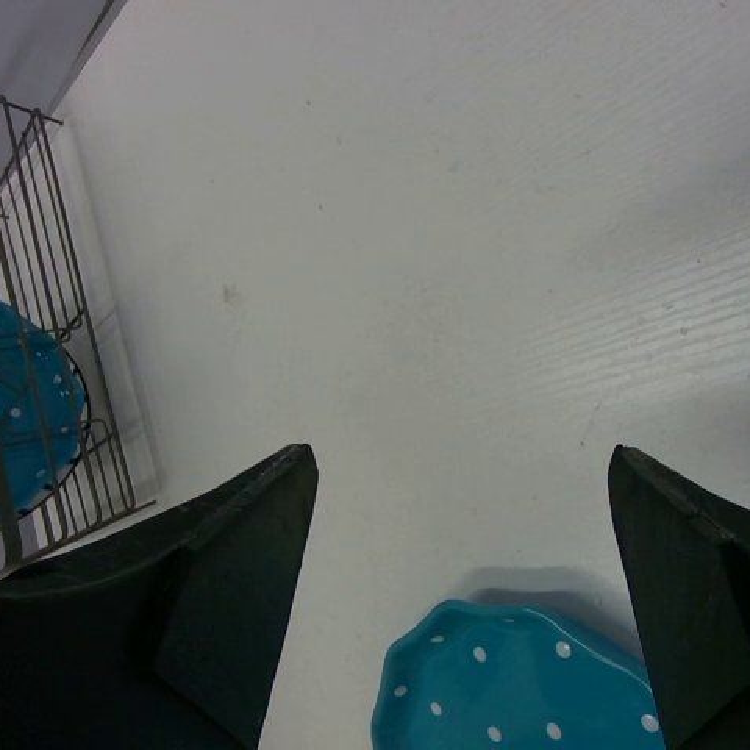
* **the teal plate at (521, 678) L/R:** right
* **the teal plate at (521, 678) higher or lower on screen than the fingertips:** lower
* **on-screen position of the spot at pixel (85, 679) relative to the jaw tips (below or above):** below
